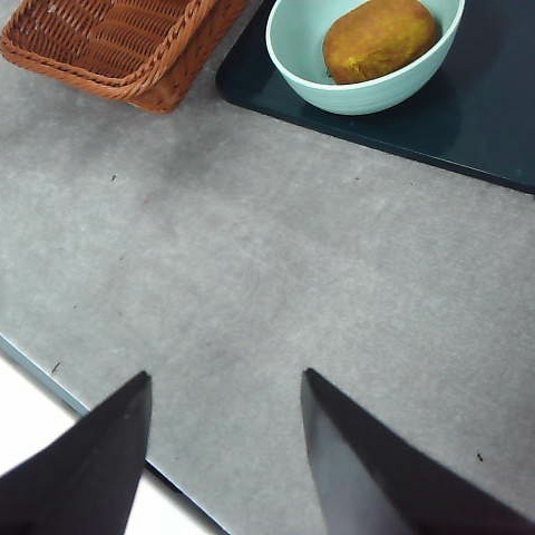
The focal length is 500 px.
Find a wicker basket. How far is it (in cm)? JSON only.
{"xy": [139, 52], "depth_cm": 45.3}
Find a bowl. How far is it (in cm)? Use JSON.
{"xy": [298, 22], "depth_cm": 35.2}
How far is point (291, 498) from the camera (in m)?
0.28
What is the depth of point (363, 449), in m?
0.08
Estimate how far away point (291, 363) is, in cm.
30.5
